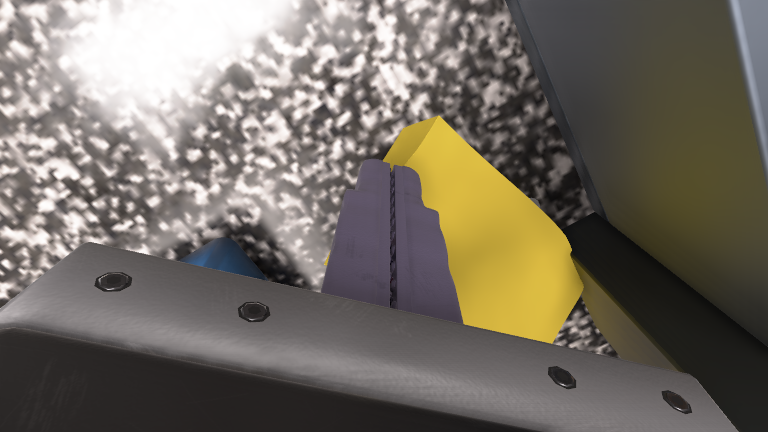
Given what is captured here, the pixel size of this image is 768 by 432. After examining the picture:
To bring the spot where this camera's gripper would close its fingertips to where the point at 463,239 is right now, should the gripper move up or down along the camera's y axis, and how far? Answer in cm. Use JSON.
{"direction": "down", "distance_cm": 2.2}

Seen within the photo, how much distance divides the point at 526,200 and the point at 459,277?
6.1 centimetres

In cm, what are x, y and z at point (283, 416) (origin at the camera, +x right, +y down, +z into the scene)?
(-1.2, 2.4, 5.2)

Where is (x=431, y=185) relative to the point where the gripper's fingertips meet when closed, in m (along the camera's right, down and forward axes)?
(0.021, -0.003, 0.015)

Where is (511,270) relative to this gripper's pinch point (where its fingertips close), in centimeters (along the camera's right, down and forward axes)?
(6.7, 4.0, 5.0)

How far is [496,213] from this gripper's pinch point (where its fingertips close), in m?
0.07

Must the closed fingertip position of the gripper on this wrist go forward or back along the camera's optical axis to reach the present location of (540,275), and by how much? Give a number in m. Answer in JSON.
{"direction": "forward", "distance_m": 0.068}

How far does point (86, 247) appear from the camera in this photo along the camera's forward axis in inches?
2.77

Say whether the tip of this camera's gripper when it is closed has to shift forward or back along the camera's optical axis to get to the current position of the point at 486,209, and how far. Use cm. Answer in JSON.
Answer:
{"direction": "forward", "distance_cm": 3.4}

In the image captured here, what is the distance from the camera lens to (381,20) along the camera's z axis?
0.23 meters

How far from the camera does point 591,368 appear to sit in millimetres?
77

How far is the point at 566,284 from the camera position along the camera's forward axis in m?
0.27

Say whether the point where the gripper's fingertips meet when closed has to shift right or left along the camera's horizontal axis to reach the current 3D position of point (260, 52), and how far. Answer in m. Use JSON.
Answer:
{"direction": "left", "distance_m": 0.066}

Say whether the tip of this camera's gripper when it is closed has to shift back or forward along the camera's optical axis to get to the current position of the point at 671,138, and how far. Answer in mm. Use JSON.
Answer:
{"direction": "back", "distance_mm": 34}

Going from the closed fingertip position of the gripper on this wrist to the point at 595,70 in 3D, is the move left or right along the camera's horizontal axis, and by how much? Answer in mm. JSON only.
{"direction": "right", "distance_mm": 84}

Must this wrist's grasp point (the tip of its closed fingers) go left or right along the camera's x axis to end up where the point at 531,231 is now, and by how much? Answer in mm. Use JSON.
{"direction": "right", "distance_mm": 80}

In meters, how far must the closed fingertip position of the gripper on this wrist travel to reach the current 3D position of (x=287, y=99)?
0.10

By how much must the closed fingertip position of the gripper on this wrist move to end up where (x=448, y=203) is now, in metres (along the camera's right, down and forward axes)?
(0.030, 0.005, 0.021)

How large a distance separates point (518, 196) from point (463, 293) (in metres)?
0.06

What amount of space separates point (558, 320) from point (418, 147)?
149mm
